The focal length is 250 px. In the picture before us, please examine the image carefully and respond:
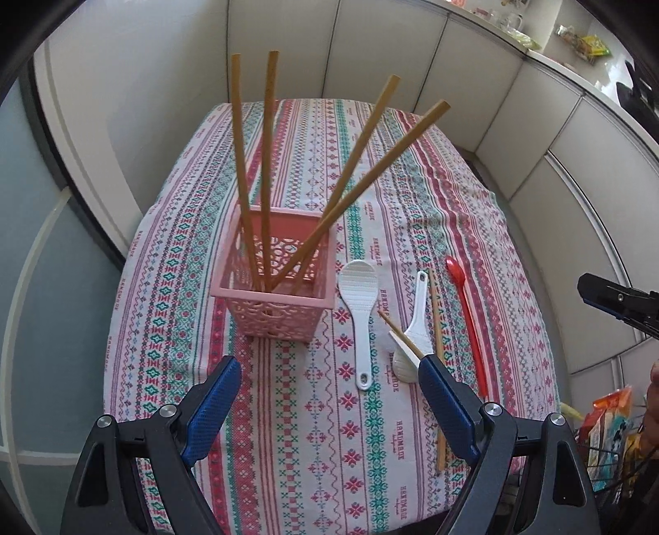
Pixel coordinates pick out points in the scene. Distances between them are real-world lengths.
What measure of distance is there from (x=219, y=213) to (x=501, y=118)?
125.4cm

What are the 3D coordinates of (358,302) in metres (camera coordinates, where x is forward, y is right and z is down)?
(0.268, 0.029, 0.014)

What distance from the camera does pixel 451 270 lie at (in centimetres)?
30.3

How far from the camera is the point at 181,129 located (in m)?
0.518

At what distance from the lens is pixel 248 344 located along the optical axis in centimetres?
23.1

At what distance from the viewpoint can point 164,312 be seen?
0.740ft

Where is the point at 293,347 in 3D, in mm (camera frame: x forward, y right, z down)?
(238, -36, 56)

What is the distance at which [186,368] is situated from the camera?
20.5cm

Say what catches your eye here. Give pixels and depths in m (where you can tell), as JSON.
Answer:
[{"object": "pink lattice basket", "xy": [274, 303], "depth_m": 0.150}, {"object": "patterned tablecloth", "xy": [370, 185]}, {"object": "white rice paddle", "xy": [358, 301], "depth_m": 0.268}, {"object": "glass door", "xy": [37, 288]}, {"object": "red spoon", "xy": [467, 317], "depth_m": 0.281}]

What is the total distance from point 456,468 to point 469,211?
392 mm

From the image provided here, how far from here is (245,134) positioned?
39.4 cm

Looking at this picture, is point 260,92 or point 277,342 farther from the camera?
point 260,92

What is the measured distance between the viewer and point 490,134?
87.9cm

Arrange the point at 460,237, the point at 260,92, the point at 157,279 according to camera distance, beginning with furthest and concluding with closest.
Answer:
the point at 260,92 > the point at 460,237 > the point at 157,279

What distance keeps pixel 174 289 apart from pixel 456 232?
0.387 m

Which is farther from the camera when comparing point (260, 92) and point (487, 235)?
point (260, 92)

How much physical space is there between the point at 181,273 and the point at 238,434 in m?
0.181

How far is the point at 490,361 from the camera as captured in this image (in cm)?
26.0
